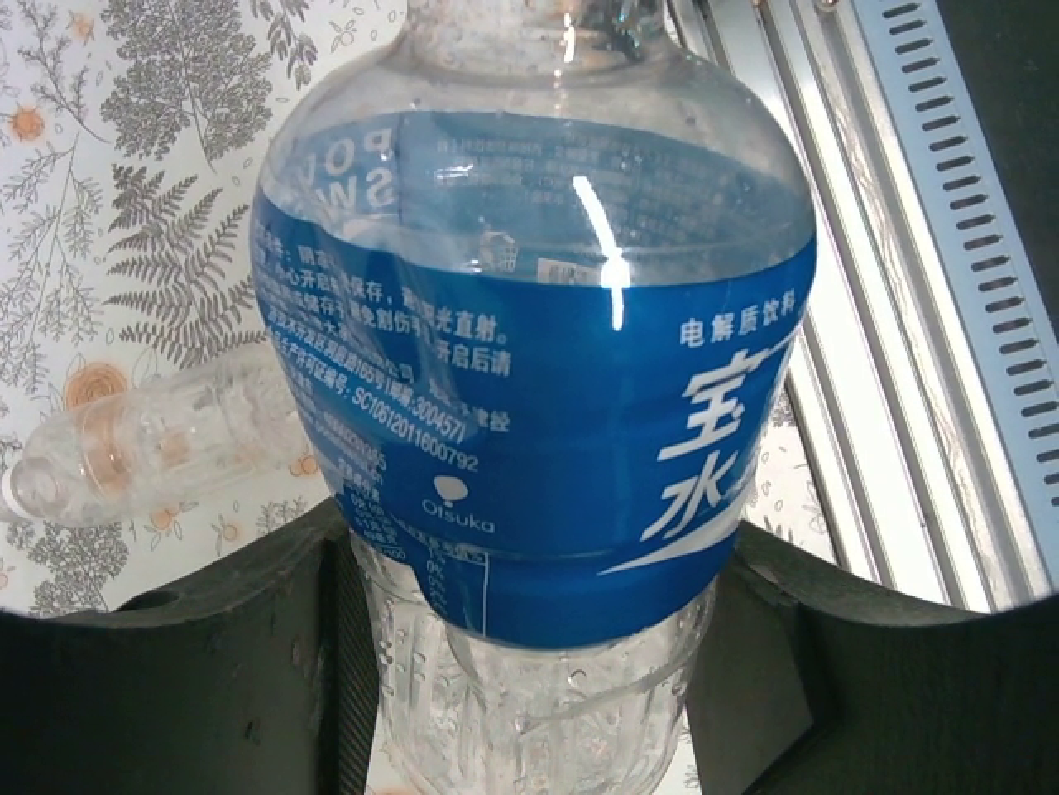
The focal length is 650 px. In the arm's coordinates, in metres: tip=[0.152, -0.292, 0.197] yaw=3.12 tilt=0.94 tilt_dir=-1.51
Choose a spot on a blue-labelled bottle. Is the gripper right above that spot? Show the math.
Blue-labelled bottle: at (545, 381)
Going straight down, the gripper lands at: (528, 480)
Gap right in the image ≈ 0.013 m
Gap up in the image ≈ 0.013 m
Image right, in the arm's axes = (cos(yaw), sin(yaw)) = (cos(3.12), sin(3.12)) = (-1.000, 0.022)
Image up, in the arm's axes = (-sin(yaw), cos(yaw)) = (-0.022, -1.000)
Move = gap right · image right + gap up · image up = 0.013 · (-1.000, 0.022) + 0.013 · (-0.022, -1.000) = (-0.013, -0.013) m
Target = tip + move = (0.152, -0.292) + (-0.013, -0.013) = (0.139, -0.305) m
Distance to move = √((-0.013)² + (-0.013)²) = 0.018 m
Lined up (within 0.02 m)? 0.018 < 0.02, so yes
